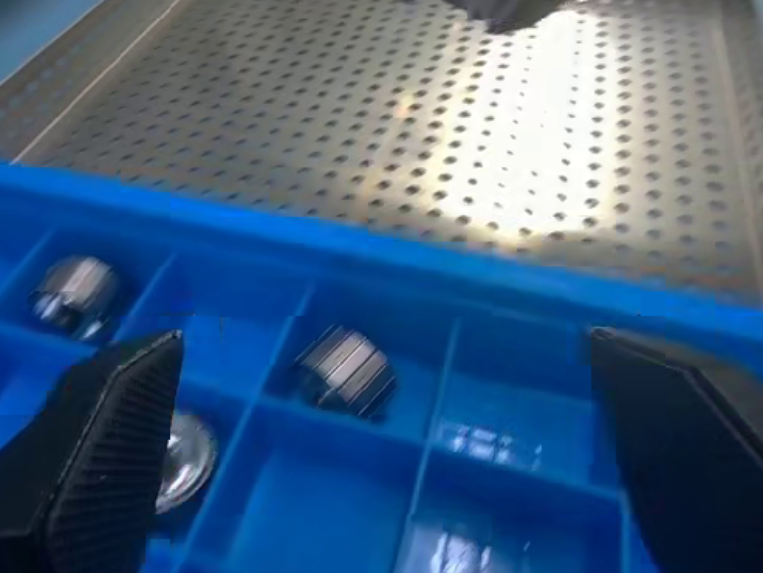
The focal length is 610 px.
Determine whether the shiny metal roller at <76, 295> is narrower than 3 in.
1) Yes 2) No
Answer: 1)
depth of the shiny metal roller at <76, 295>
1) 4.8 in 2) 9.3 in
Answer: 2)
